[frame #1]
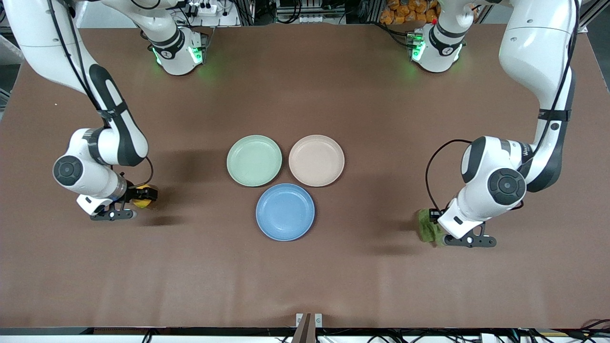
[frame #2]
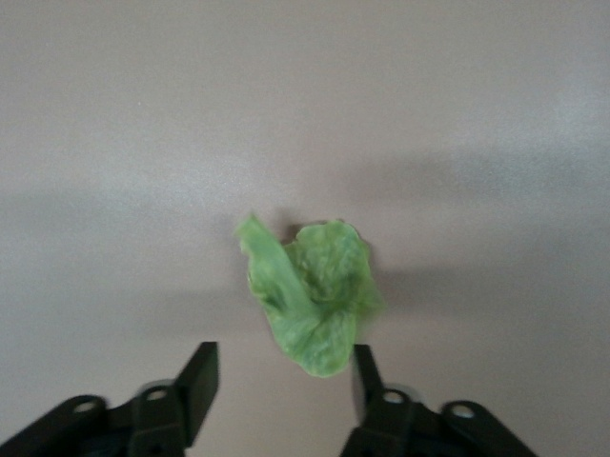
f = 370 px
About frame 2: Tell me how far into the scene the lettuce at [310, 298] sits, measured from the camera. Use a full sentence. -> Looking through the camera, the lettuce at [310, 298] is about 275mm away.
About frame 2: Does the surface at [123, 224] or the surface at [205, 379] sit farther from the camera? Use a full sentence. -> Comparing the surface at [123, 224] with the surface at [205, 379], the object at greater depth is the surface at [123, 224].
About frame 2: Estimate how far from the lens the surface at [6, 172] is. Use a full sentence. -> Along the camera's viewing axis, the surface at [6, 172] is 278mm out.
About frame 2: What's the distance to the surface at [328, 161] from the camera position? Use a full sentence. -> The distance from the camera to the surface at [328, 161] is 262mm.
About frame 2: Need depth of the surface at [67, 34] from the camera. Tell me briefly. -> The surface at [67, 34] appears at a camera distance of 261mm.
